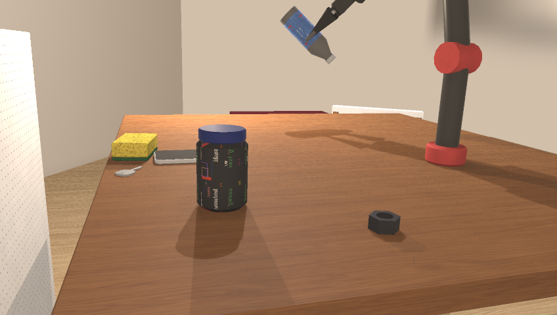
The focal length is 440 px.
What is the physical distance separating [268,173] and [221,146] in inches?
8.57

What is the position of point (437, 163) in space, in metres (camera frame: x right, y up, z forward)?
(0.303, -0.012, 0.830)

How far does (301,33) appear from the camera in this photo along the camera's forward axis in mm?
1195

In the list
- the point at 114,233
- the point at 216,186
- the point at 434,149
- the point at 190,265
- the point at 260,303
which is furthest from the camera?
the point at 434,149

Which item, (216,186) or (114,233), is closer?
(114,233)

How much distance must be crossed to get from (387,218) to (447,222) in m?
0.084

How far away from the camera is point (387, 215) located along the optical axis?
1.713ft

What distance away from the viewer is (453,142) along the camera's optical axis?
82.7cm

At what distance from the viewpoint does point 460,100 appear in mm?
810

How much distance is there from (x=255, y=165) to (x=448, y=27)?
434mm

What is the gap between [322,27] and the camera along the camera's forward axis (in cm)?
115.3

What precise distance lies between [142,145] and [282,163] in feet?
0.832

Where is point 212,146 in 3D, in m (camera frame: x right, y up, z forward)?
(-0.080, 0.014, 0.531)

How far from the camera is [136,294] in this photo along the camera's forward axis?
1.190 feet

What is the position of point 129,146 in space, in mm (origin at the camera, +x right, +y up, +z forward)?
(-268, 19, 782)

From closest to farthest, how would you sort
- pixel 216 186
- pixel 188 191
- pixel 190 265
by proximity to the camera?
pixel 190 265
pixel 216 186
pixel 188 191

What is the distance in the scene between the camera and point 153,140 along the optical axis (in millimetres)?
839

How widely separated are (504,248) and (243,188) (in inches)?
12.12

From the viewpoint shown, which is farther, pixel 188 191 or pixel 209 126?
pixel 188 191

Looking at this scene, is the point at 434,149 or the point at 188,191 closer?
the point at 188,191

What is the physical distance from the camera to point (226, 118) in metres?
1.316

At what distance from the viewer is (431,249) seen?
1.532 feet

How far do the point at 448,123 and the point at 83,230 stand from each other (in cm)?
64.9
